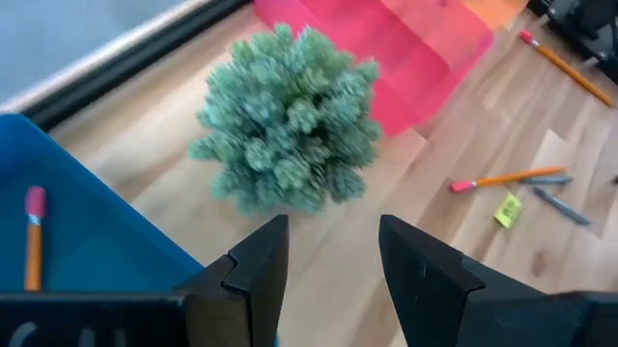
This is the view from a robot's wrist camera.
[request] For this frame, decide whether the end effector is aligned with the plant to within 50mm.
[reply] yes
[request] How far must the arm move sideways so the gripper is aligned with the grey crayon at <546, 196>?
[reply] 296mm right
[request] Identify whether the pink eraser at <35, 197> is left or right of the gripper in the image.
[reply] left
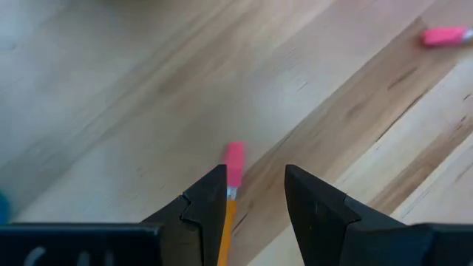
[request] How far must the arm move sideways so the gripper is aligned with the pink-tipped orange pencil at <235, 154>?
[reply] 12mm left
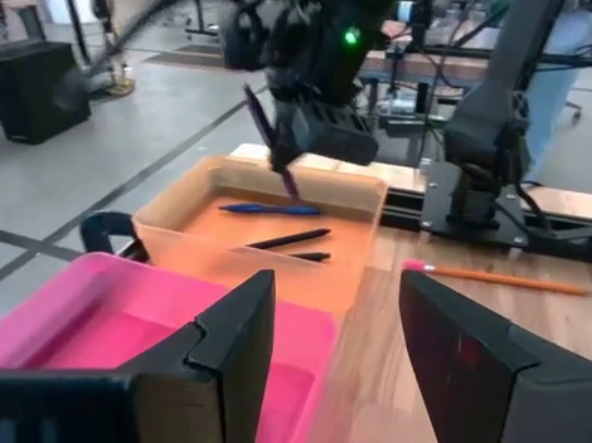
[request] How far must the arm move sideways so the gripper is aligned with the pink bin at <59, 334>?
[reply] 241mm left
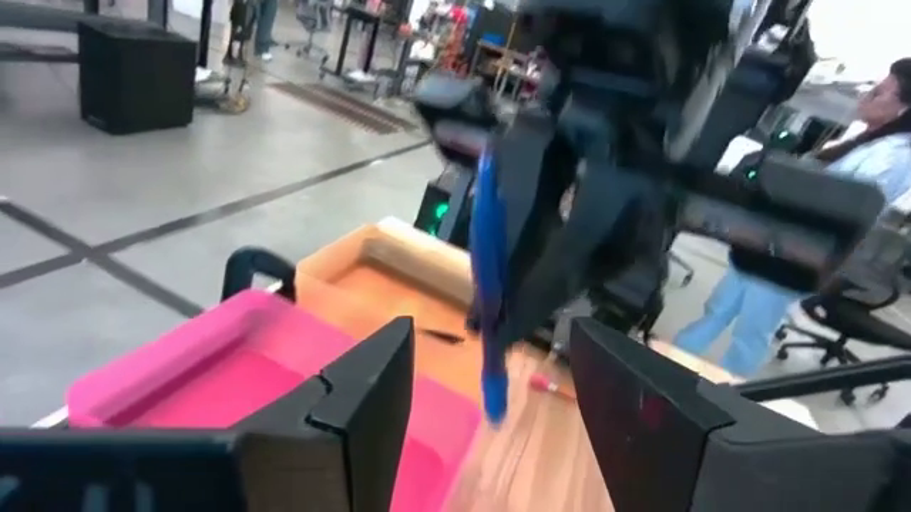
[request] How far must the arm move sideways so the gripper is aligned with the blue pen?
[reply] 2mm left
